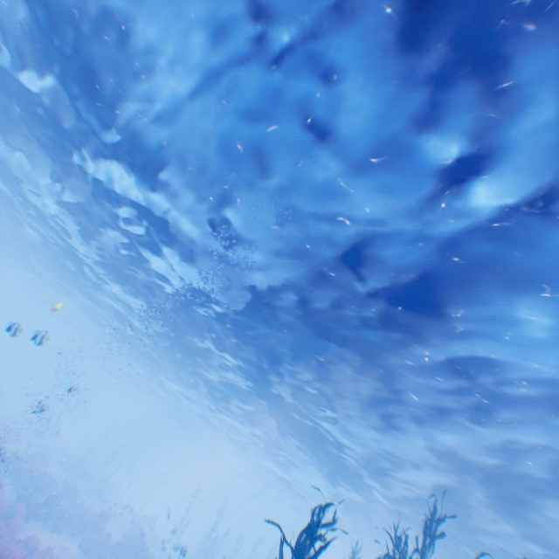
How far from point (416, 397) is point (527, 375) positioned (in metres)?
4.04

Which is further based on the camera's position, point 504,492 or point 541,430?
point 504,492

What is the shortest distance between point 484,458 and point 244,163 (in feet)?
47.0

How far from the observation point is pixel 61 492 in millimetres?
25641

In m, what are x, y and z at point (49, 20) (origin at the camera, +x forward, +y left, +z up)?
(9.14, 7.53, 8.47)

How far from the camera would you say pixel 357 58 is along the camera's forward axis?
5559 mm

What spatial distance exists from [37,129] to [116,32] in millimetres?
9141

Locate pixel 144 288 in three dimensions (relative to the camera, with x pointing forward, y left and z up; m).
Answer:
(19.20, 9.27, -0.63)

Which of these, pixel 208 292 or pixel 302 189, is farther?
pixel 208 292

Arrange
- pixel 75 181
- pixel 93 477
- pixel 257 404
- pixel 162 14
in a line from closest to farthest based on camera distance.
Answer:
pixel 162 14
pixel 75 181
pixel 257 404
pixel 93 477

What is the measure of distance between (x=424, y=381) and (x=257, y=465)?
1333 inches

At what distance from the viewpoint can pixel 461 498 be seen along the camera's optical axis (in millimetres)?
13898

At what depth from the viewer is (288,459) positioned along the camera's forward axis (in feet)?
86.9

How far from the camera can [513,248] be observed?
6148 millimetres

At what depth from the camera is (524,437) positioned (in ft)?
30.5

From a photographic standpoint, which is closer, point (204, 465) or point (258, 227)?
point (258, 227)

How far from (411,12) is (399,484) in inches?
836

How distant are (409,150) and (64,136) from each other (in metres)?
15.0

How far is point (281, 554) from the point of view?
5.88m

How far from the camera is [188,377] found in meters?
27.6

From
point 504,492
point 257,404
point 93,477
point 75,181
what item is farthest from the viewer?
point 93,477

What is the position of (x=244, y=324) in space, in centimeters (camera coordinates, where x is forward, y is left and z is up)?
(1480, 187, -238)

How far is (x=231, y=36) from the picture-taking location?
257 inches
